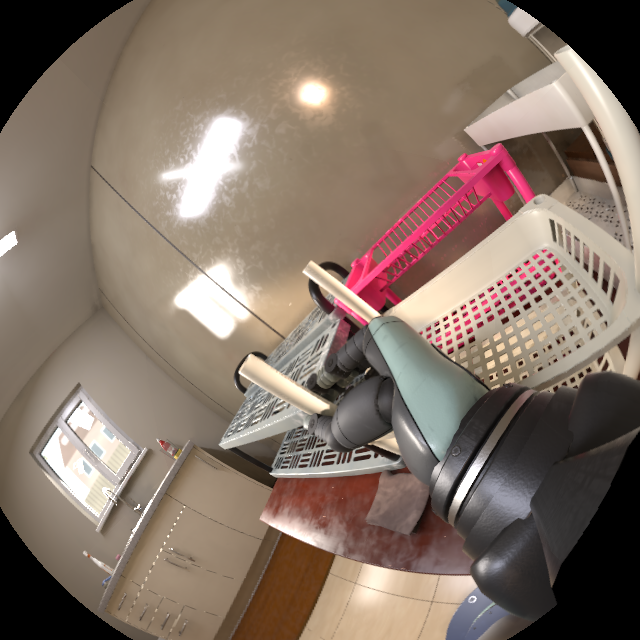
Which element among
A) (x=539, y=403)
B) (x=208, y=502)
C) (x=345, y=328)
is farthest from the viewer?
(x=208, y=502)

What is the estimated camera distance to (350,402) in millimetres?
101

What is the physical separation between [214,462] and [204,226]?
4.521 ft

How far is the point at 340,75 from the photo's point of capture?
0.978ft

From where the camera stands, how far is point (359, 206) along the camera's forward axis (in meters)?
0.506

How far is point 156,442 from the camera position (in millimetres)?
1340

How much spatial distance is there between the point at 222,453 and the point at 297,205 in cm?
205.6

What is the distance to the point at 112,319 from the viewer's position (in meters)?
1.575

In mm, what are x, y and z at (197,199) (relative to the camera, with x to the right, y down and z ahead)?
(-421, -415, 611)

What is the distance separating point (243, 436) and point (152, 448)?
1.721 meters

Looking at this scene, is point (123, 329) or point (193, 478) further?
point (123, 329)

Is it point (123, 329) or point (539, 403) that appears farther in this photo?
point (123, 329)

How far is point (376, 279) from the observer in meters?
0.435

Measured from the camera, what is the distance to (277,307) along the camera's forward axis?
0.789 metres

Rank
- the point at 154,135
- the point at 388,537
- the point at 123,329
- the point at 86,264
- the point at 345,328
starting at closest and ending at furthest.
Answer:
1. the point at 388,537
2. the point at 345,328
3. the point at 154,135
4. the point at 86,264
5. the point at 123,329

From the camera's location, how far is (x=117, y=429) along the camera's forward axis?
3.959ft

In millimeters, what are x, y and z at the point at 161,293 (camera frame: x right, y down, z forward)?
(-855, -143, 990)

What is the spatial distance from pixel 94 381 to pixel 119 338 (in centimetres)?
51.1

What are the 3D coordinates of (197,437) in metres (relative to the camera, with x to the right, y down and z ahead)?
(-1.097, 1.052, 1.600)

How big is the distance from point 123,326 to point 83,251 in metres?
0.831

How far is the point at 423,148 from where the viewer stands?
0.368 meters

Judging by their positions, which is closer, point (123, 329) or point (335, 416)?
point (335, 416)

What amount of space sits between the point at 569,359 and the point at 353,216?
1.794ft
